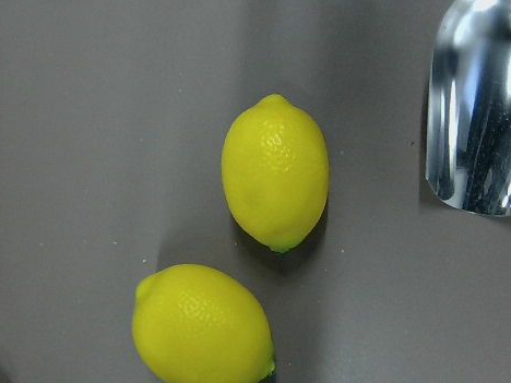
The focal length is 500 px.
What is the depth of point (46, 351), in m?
0.348
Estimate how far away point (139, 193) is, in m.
0.353
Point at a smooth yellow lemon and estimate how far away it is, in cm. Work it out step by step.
Pixel: (201, 328)
Endpoints: (132, 323), (268, 323)
Size in the image = 268 - 132 = 136 px
Real size ~ 7.8 cm
Distance from the camera = focal length * real size / size in the image = 500 * 7.8 / 136 = 28.7 cm
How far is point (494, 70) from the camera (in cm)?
30.2
